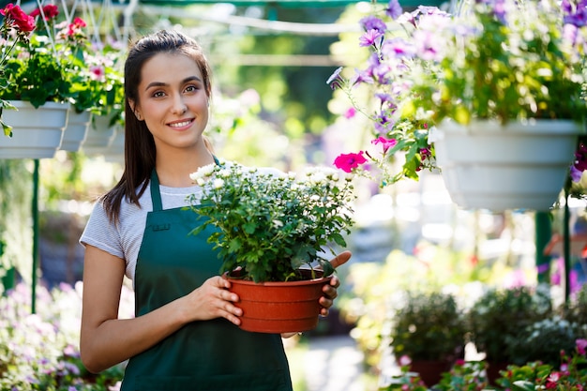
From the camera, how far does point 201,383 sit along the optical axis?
209 cm

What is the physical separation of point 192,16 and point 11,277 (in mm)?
1635

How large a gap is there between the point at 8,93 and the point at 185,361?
869mm

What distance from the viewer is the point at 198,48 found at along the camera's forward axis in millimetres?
2281

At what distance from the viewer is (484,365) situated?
304 centimetres

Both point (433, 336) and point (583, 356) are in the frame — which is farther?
point (433, 336)

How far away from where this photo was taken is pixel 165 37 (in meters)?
2.21

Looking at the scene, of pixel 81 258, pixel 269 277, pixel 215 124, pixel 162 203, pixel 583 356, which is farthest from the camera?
pixel 81 258

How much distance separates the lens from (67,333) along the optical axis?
3.66 metres

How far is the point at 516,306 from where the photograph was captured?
13.0 feet

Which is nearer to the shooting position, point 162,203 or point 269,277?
point 269,277

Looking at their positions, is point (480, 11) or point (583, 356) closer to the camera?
point (480, 11)

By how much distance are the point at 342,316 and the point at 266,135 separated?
2021 millimetres

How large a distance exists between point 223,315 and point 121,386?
0.51 metres

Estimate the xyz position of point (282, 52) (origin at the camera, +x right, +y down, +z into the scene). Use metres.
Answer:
(-0.22, -2.87, 16.28)

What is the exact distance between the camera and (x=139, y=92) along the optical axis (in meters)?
2.17

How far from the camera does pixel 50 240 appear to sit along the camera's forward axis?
820cm

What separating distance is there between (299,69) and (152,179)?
1577 centimetres

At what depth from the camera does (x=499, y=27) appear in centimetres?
124

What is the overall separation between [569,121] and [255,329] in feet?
2.81

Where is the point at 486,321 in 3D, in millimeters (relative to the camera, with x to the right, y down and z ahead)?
(934, 609, 3947)

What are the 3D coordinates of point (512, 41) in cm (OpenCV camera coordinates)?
(33, -23, 124)

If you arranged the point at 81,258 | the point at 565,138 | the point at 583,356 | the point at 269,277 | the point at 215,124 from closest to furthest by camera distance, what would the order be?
the point at 565,138 < the point at 269,277 < the point at 583,356 < the point at 215,124 < the point at 81,258
